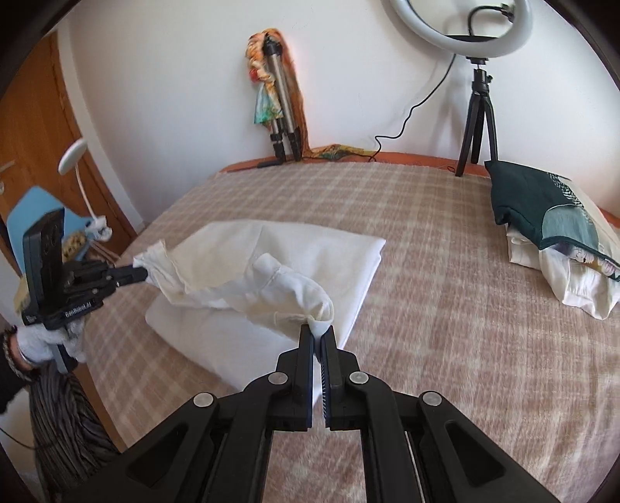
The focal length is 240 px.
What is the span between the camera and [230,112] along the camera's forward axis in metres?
0.536

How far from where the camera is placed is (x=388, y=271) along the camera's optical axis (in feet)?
0.751

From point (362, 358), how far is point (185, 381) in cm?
16.1

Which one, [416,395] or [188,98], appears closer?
[416,395]

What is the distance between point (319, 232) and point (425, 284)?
13.2 cm

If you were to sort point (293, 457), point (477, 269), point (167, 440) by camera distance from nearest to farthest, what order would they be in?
point (167, 440)
point (293, 457)
point (477, 269)

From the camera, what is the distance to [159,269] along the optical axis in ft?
0.744

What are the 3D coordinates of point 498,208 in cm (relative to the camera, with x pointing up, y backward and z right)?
(5.9, -17.7, 18.3)

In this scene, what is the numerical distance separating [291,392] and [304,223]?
266 mm

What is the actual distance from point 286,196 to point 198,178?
62.5 centimetres

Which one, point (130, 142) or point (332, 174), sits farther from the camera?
point (130, 142)

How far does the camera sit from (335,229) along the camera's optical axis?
0.282 metres

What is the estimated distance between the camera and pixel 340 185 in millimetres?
376

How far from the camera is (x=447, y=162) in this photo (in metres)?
0.388

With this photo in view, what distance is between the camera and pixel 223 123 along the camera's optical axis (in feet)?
1.881

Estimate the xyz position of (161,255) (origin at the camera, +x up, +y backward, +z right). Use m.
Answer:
(0.015, -0.229, -0.169)

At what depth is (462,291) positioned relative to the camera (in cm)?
19.0
